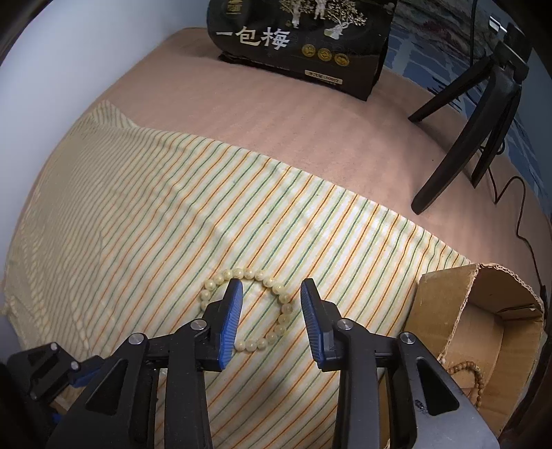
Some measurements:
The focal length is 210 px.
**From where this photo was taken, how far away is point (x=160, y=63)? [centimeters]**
About 25.6 centimeters.

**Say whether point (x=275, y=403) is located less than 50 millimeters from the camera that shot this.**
No.

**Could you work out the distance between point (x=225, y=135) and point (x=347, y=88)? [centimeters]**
About 15.0 centimeters.

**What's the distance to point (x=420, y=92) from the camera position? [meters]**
About 0.213 meters.

